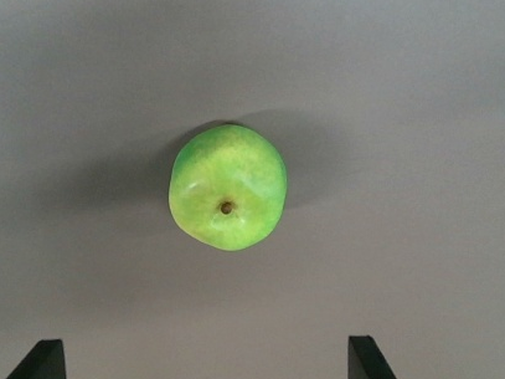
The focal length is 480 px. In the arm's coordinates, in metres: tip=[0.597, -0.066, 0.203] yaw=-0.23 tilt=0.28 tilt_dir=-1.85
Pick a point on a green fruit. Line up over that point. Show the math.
Green fruit: pixel (228, 184)
Going straight down, the gripper lands at: (222, 178)
Gap right in the picture: about 0.004 m
Gap up in the picture: about -0.003 m
Picture right, in the arm's axes = (cos(yaw), sin(yaw)) = (cos(-0.23), sin(-0.23)) = (0.974, -0.228)
Picture up, in the arm's axes = (-sin(yaw), cos(yaw)) = (0.228, 0.974)
Move = gap right * picture right + gap up * picture up = 0.004 * (0.974, -0.228) + (-0.003) * (0.228, 0.974) = (0.003, -0.004) m
Target = tip + move = (0.597, -0.066) + (0.003, -0.004) = (0.600, -0.070) m
Distance to move = sqrt(0.003^2 + (-0.004)^2) = 0.005 m
Lined up already (within 0.02 m)? 0.005 < 0.02, so yes
